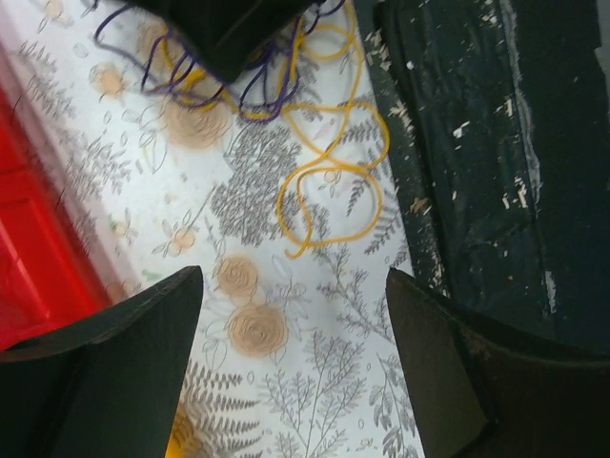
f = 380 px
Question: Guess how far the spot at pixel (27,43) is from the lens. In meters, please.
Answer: 0.216 m

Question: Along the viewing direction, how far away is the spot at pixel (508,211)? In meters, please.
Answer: 0.250 m

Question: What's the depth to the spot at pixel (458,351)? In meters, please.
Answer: 0.084 m

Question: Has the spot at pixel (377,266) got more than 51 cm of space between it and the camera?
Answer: no

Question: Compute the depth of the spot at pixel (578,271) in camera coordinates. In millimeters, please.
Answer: 258 mm

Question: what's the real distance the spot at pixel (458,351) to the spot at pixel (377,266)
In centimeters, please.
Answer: 16.8 cm

